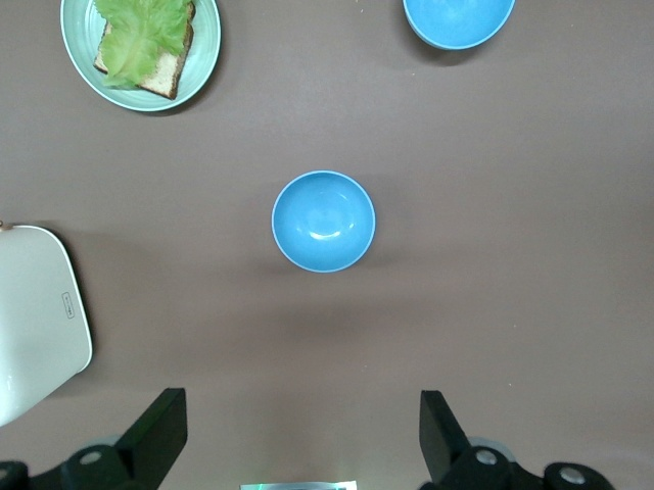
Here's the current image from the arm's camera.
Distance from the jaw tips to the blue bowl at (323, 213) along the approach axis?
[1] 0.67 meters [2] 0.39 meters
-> 2
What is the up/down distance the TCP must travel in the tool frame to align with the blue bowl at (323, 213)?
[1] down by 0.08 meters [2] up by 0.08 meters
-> 2
